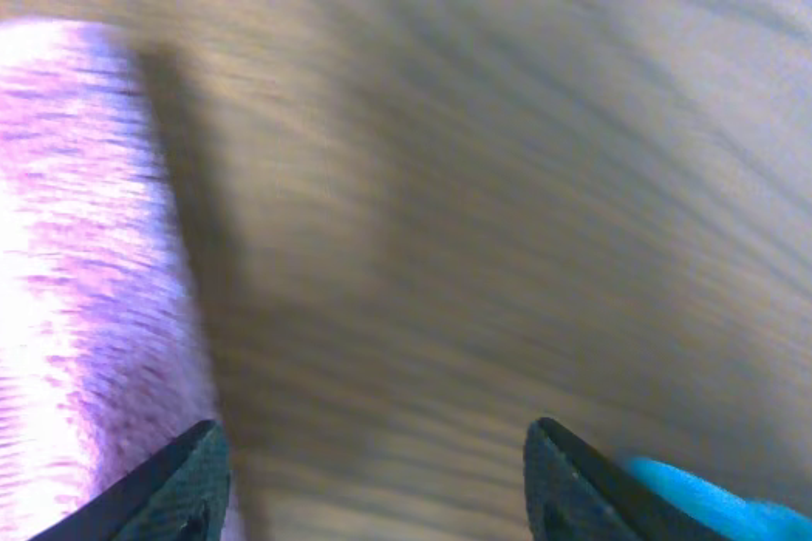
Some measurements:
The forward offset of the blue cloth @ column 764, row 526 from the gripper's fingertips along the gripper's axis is 33 mm.
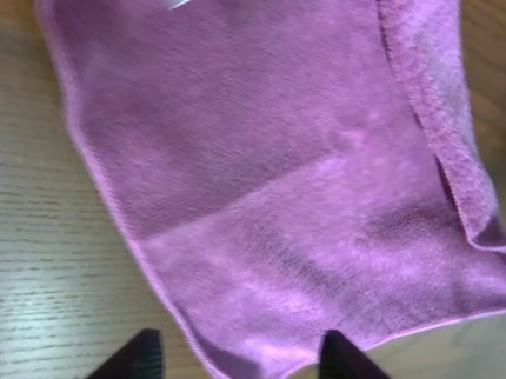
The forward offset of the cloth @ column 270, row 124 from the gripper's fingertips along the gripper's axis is 130 mm.
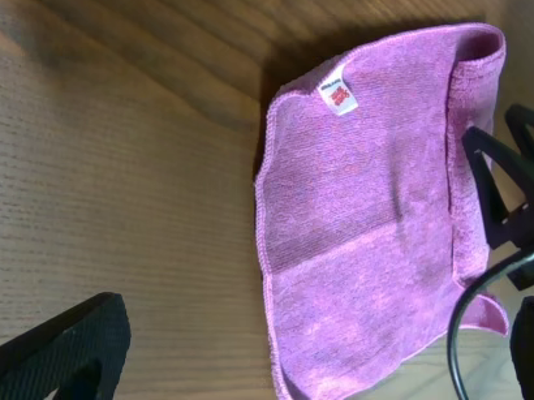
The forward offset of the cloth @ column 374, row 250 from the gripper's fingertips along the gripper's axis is 187 mm.
